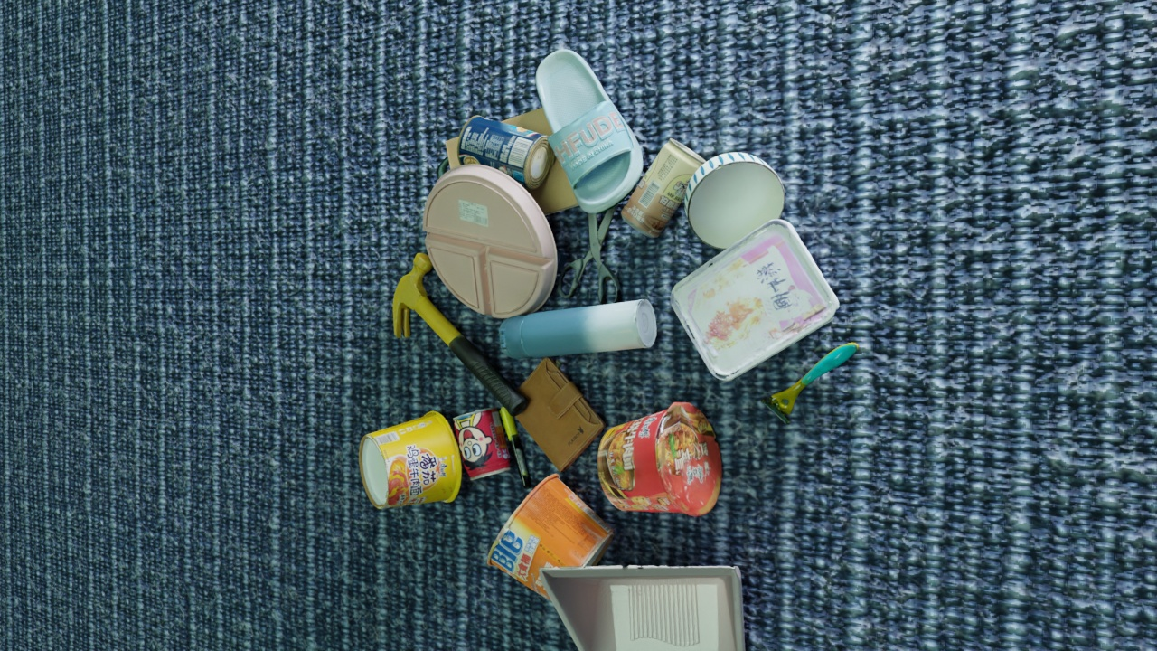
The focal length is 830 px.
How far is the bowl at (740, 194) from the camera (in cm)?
99.3
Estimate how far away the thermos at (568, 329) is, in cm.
111.5
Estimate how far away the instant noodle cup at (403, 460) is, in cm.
120.8
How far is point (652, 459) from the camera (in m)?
0.976
